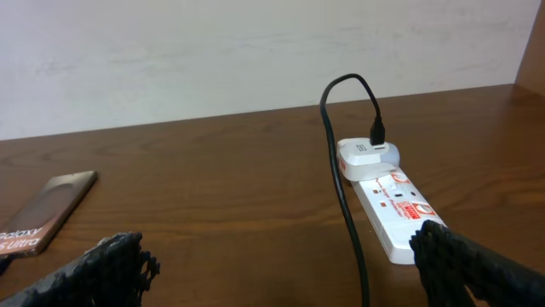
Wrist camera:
Measured along the approach axis, the fingertips are short of the socket near x=396, y=209 by 17.0cm.
The side-to-side move that centers the gripper on the socket near x=396, y=209 is 13.3cm right.
In the gripper's forward direction, the gap from the tips to the white adapter near x=366, y=155 measures 22.8cm.
In the pointing direction, the distance still to close between the jaws and the phone near x=47, y=214 is 22.8cm.
The left/right displacement of the phone near x=47, y=214 relative to the tool tip is 30.3cm left.
Compared with the jaws, the white adapter near x=366, y=155 is off to the right.
